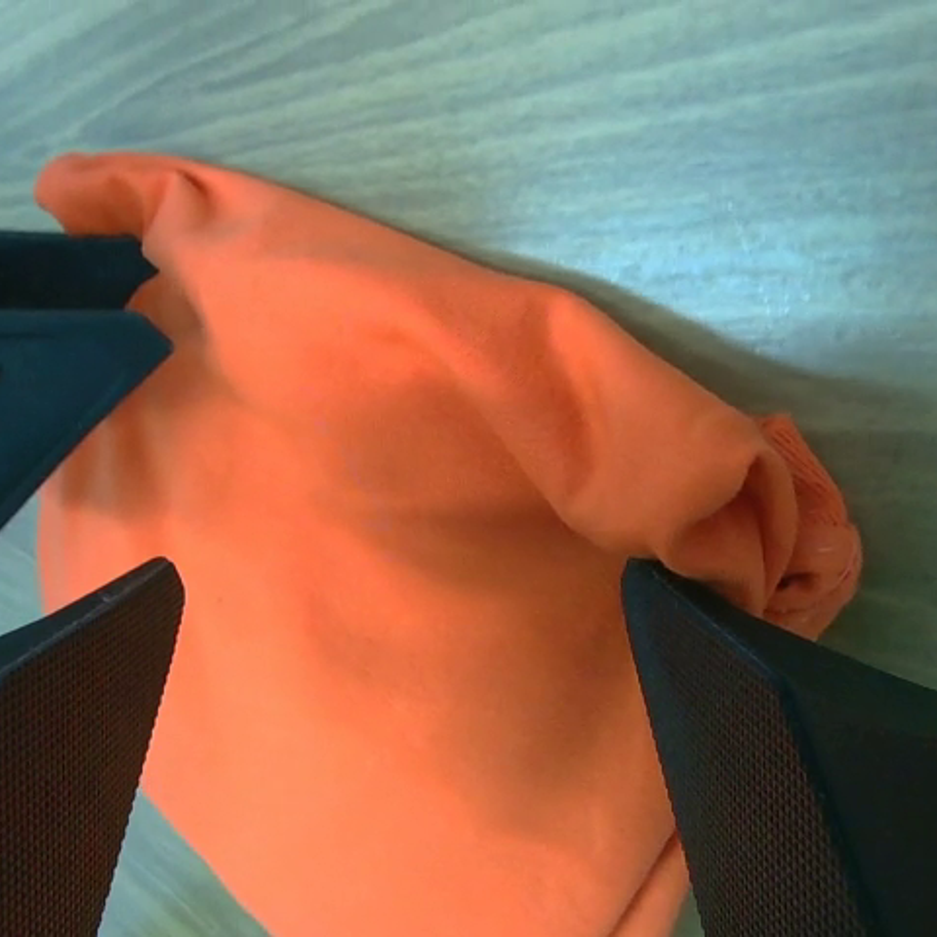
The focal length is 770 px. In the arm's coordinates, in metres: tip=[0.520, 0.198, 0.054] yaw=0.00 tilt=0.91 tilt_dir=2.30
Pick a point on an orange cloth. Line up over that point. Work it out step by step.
Orange cloth: at (399, 457)
Going straight down, the gripper lands at: (461, 547)
Offset right in the picture ≈ -0.013 m
Offset up in the picture ≈ 0.018 m
Picture right, in the arm's axes = (cos(yaw), sin(yaw)) = (cos(0.00), sin(0.00)) = (1.000, 0.000)
Picture up, in the arm's axes = (-sin(yaw), cos(yaw)) = (0.000, 1.000)
Move = offset right × picture right + offset up × picture up = -0.013 × (1.000, 0.000) + 0.018 × (0.000, 1.000) = (-0.013, 0.018) m
Goal = tip + move = (0.520, 0.198) + (-0.013, 0.018) = (0.507, 0.216) m
Distance to move = √((-0.013)² + 0.018²) = 0.022 m
Already lined up (within 0.02 m)? 0.022 ≥ 0.02, so no
